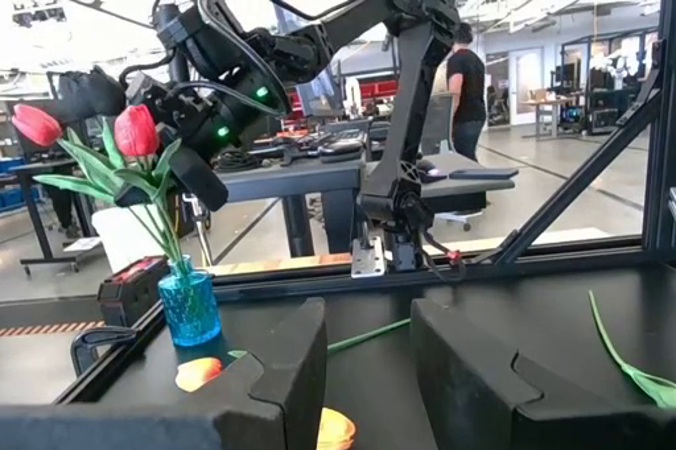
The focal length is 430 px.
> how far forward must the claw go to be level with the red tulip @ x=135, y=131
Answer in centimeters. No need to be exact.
27 cm
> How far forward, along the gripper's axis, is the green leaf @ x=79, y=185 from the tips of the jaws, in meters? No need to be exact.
0.34 m
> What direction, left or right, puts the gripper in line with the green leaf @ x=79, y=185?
left
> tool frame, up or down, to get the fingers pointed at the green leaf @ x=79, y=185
down
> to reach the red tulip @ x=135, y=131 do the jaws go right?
no
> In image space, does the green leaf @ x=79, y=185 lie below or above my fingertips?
above
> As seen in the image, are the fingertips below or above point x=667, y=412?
above
